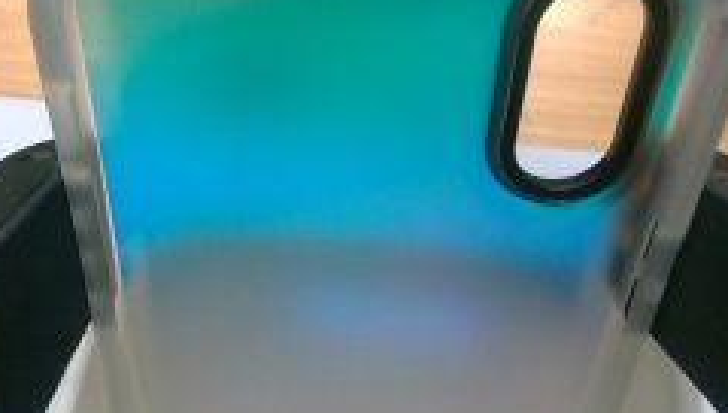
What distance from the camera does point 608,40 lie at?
11.54 inches

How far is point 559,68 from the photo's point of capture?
11.26 inches

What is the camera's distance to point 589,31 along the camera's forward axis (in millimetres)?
295

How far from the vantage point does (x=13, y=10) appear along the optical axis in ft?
1.005

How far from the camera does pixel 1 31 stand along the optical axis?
30.0 centimetres

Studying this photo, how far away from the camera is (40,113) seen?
24.8 centimetres

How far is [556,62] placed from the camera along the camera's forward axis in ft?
0.944
